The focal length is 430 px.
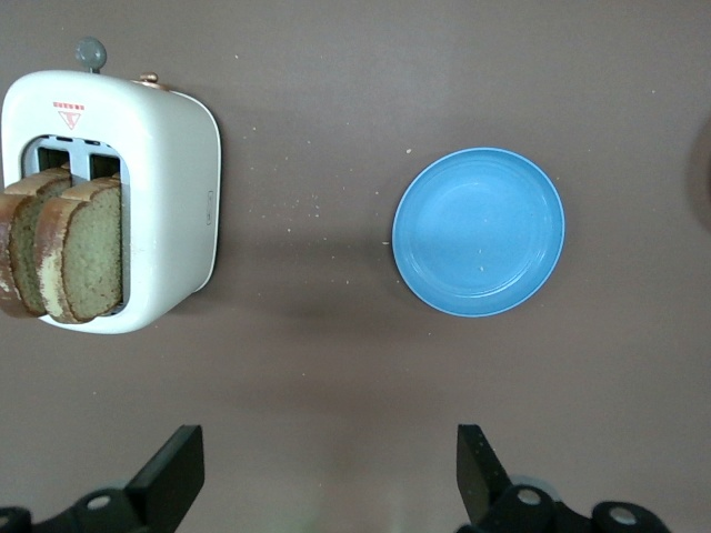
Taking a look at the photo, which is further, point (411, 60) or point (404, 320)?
point (404, 320)

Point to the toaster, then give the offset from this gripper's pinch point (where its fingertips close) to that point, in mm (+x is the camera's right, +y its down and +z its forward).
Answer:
(167, 189), offset (-154, -133, 203)

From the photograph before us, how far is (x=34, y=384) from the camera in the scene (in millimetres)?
583

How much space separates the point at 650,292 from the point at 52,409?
2.659 ft

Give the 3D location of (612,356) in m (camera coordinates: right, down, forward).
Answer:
(0.332, 0.112, 0.559)

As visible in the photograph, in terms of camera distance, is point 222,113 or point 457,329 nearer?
point 222,113

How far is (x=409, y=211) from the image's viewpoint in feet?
1.638

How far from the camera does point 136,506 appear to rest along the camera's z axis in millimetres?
109

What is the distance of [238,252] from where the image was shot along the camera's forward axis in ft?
1.734

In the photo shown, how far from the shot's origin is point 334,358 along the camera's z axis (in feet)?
1.856

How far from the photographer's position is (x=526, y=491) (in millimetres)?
105

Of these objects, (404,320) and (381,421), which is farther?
(381,421)

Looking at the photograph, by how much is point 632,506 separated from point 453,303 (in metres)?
0.435

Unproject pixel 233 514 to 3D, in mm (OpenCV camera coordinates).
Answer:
(-187, 364, 638)

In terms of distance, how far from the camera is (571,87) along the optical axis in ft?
1.548

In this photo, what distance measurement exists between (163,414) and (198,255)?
269 mm

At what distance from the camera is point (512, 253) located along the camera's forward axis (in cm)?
51.8

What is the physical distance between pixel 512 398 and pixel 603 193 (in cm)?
28.4
